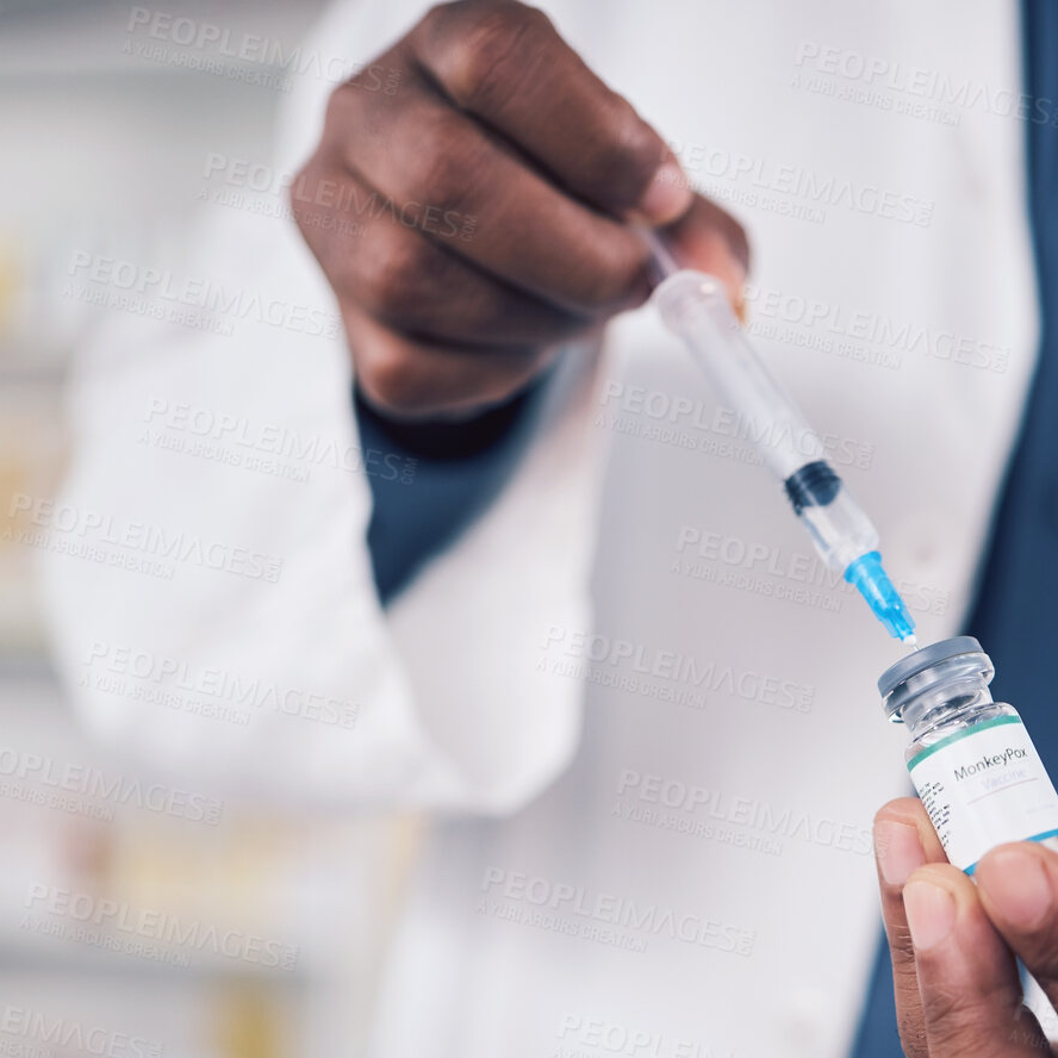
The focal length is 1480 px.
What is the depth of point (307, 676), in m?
0.350
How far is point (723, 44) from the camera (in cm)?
38.5
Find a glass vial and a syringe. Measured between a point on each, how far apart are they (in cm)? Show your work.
Glass vial: pixel (971, 755), depth ≈ 22.1 cm
Syringe: pixel (777, 434), depth ≈ 27.5 cm
Difference across the image ≈ 6.3 cm
Depth difference = 27.5 − 22.1 = 5.4 cm
Total distance = √(difference across the image² + depth difference²) = √(6.3² + 5.4²) = 8.3 cm
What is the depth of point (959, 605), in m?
0.334
